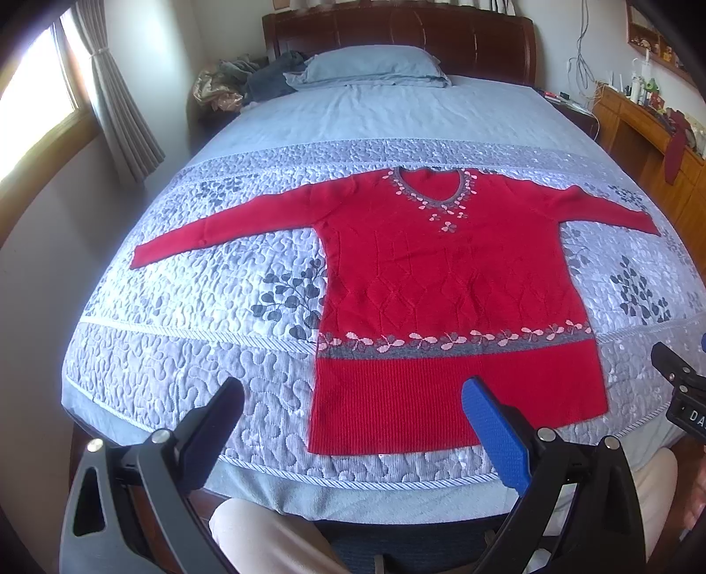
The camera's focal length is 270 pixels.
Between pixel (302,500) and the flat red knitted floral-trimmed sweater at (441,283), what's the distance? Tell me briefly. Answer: Estimated: 344 millimetres.
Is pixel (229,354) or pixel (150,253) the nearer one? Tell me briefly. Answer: Closer: pixel (229,354)
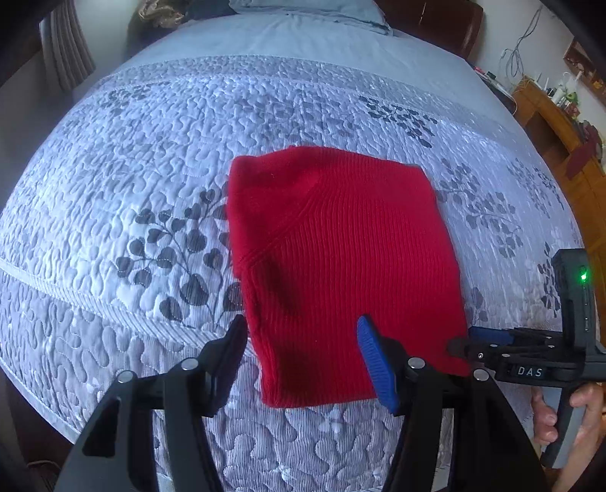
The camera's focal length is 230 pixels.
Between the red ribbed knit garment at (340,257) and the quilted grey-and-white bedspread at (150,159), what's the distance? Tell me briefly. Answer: Estimated: 289 millimetres.
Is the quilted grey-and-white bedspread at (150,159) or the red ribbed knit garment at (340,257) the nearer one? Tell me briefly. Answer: Closer: the red ribbed knit garment
